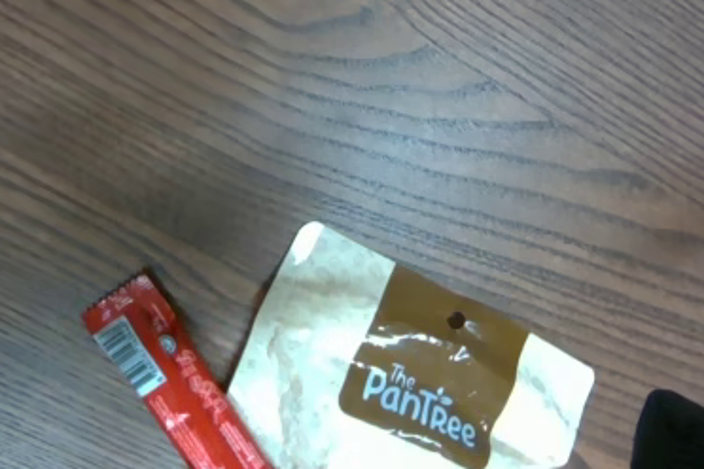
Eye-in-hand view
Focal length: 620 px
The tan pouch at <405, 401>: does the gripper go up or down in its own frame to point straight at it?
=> It's down in the gripper's frame.
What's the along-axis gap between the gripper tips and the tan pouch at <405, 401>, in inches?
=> 4.8in or so.
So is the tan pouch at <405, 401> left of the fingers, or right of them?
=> That's right.
